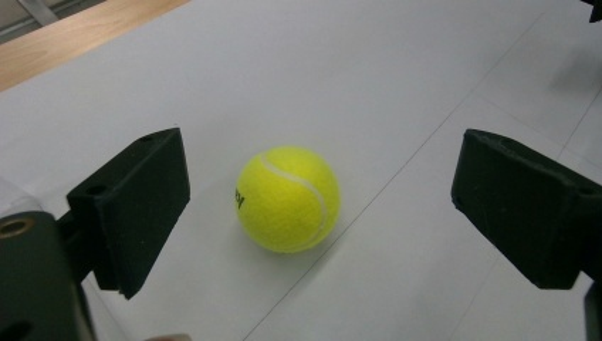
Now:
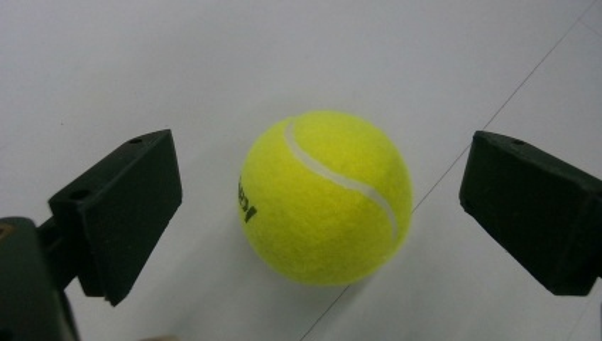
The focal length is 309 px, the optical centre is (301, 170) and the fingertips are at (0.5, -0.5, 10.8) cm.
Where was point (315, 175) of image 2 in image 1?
[275, 174]
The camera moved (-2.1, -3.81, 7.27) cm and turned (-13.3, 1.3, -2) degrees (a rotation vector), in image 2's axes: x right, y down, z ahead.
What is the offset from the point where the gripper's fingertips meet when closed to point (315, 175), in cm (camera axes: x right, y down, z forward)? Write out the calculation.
In image 1: (275, 174)
Lens distortion: small
Without the rotation = (275, 174) rotated by (13.3, -1.3, 2) degrees = (268, 100)
Parallax in y = 100 - 175 = -75 px
Pixels from centre = 100 - 170 = -70 px
Depth = (focal length * move down - pixels from centre * move ahead) / parallax = (309 * (-3.81) - (-70) * 7.27) / (-75) = (-1177.29 - (-508.9)) / (-75) = -668.39 / (-75) = 8.9 cm
Right of the camera = (x - centre x) * depth / focal length = (315 - 301) * 8.9 / 309 = 0.4 cm
Down from the camera = (y - centre y) * depth / focal length = (175 - 170) * 8.9 / 309 = 0.1 cm
Offset = (right, down, depth) - fingertips = (0.4, 0.1, 8.9) - (0.5, -0.5, 10.8) = (-0.1, 0.6, -1.9) cm
If I closed now, would that point be between the fingertips? yes
